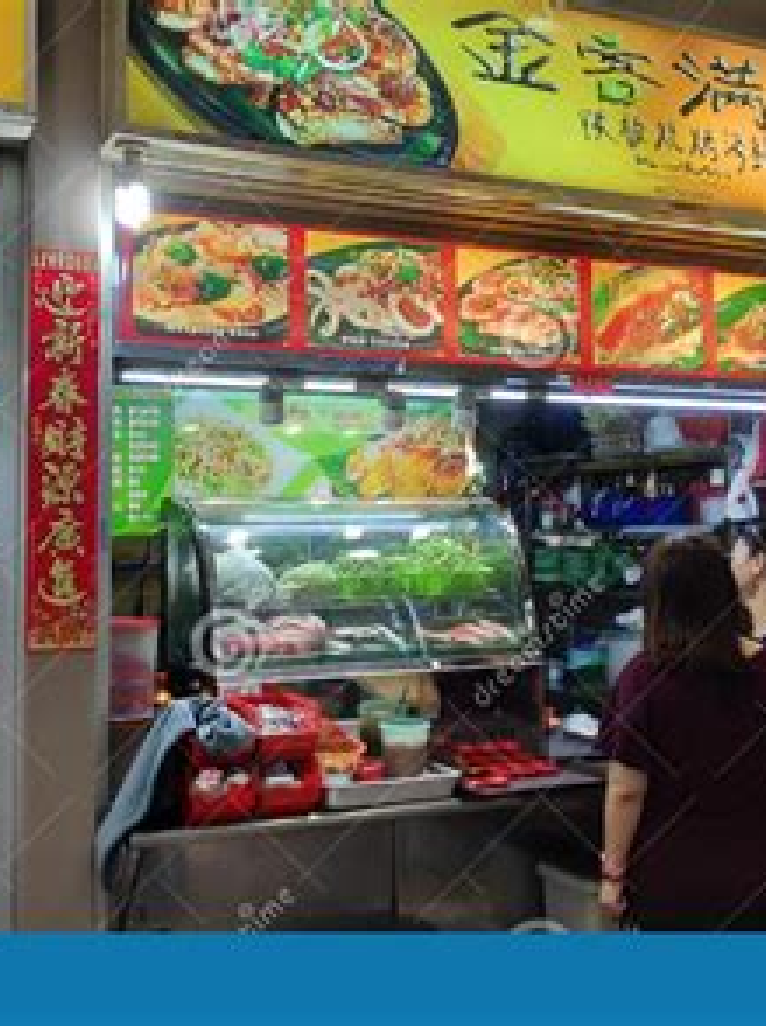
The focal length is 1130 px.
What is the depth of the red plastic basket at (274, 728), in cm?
347.3
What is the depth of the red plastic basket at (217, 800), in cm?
327.2
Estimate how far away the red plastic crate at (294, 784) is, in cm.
341.0
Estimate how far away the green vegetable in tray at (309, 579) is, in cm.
425.4
